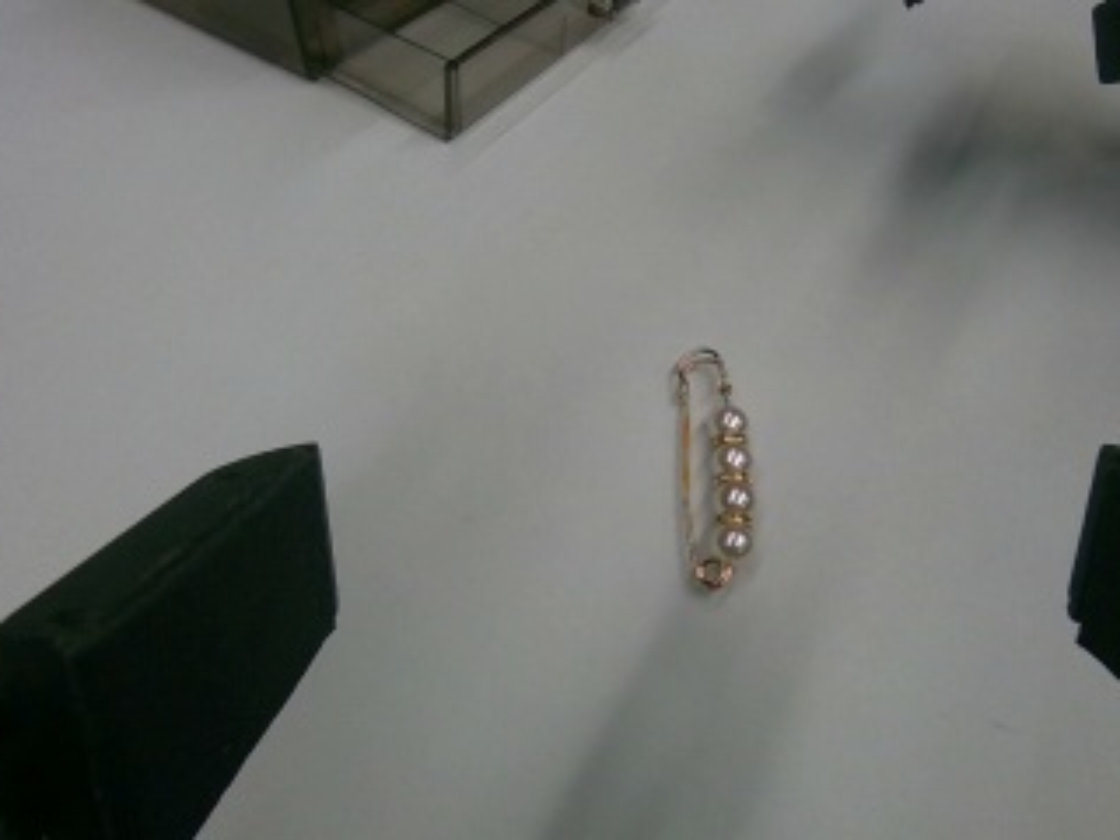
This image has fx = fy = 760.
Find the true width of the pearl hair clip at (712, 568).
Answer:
2.0 centimeters
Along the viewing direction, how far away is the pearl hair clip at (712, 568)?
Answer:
20.1 centimeters
